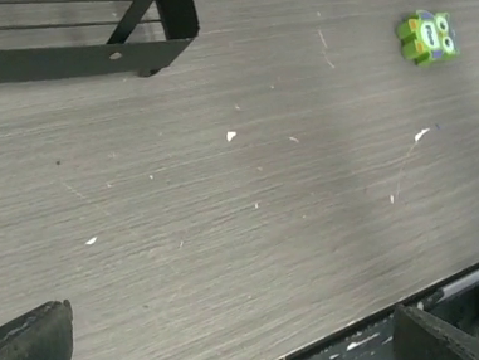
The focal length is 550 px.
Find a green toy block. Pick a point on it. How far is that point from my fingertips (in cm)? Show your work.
Where the fingertips would meet: pixel (230, 315), depth ≈ 14.9 cm
Green toy block: pixel (423, 32), depth ≈ 56.9 cm
Ahead = object depth - fingertip depth = 56.9 - 14.9 = 42.0 cm
Right of the fingertips ≈ 19.5 cm
Down from the fingertips ≈ -24.7 cm
Distance = sqrt(ahead^2 + right^2 + down^2) = sqrt(42.0^2 + 19.5^2 + (-24.7)^2) = 52.5 cm
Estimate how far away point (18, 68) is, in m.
0.341
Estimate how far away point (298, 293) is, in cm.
47.3
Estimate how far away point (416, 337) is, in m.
0.130
